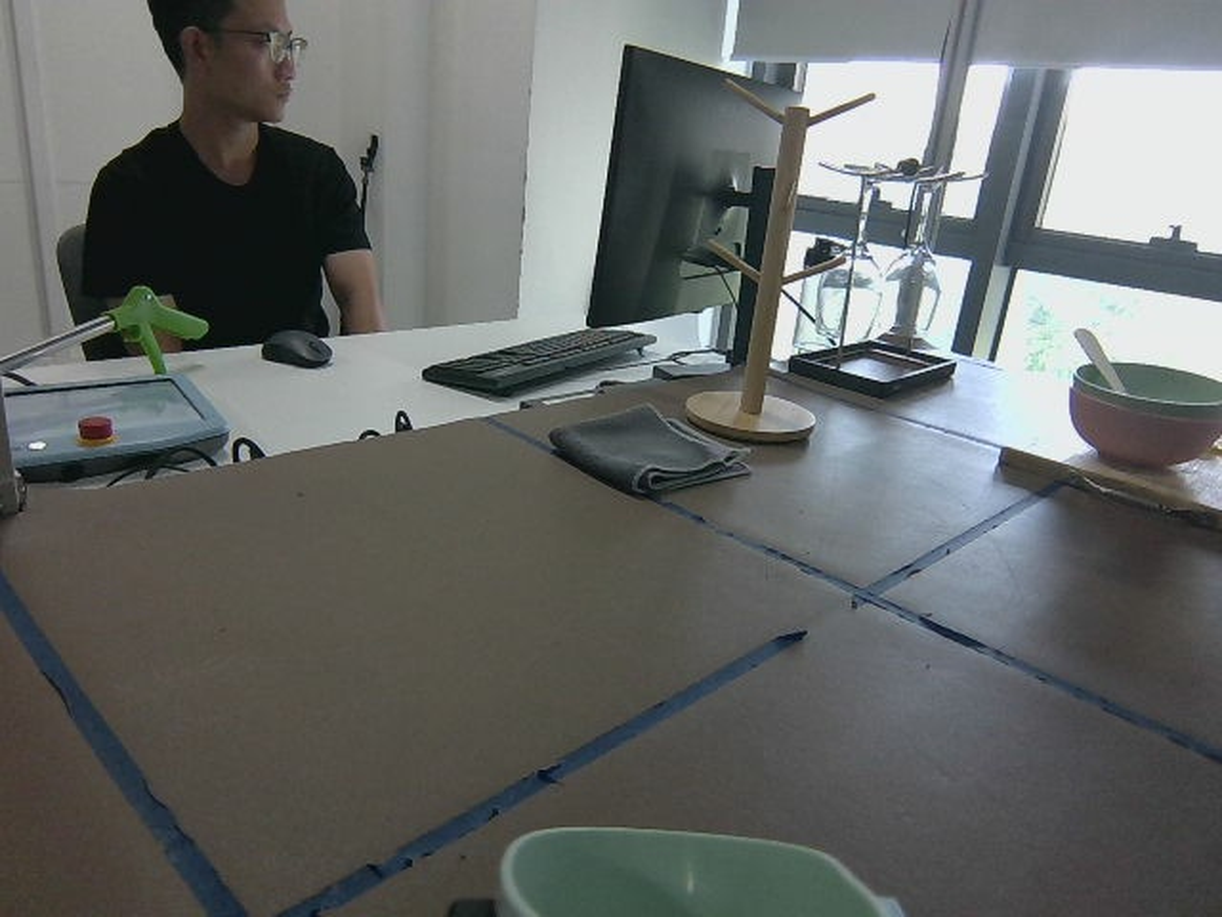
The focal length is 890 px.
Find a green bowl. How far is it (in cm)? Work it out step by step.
Pixel: (558, 870)
Edges: (501, 872), (848, 872)
Apparent span = 848 - 501 = 347 px
Real span: about 7.5 cm
Distance = focal length * real span / apparent span = 890 * 7.5 / 347 = 19.2 cm
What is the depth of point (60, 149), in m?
2.096
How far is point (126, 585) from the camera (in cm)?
48.1
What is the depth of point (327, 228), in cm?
159.7
